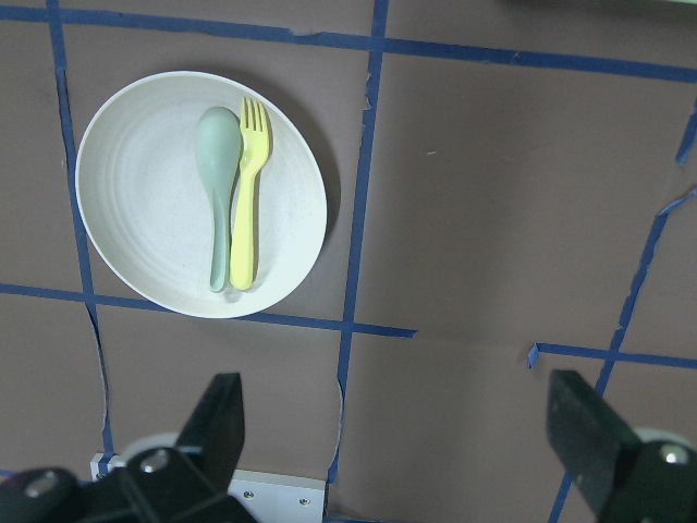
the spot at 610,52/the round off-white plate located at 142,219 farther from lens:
The round off-white plate located at 142,219.
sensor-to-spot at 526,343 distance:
18.0 in.
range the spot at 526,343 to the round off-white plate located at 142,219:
13.8 in.
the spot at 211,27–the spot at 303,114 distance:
3.5 in.
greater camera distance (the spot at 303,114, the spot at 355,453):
The spot at 355,453.
